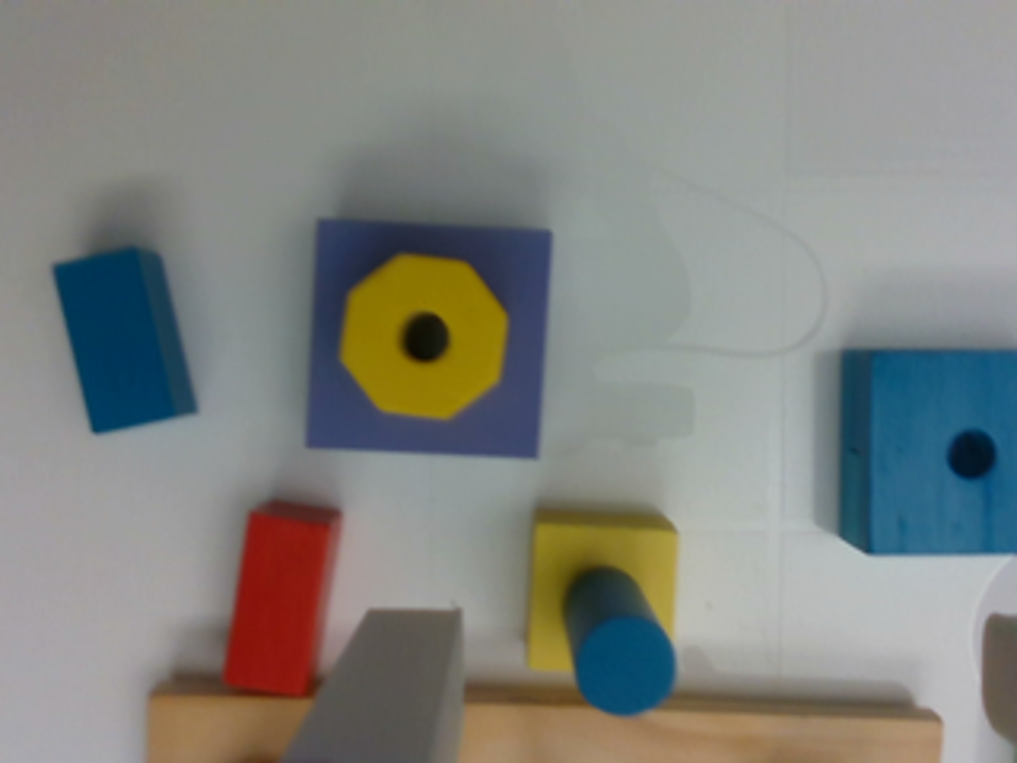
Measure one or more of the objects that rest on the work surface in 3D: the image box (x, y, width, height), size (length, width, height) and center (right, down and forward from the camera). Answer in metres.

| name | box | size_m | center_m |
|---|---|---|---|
| blue rectangular block | [54, 248, 143, 184] | [0.059, 0.033, 0.024] | [-0.133, -0.015, 0.349] |

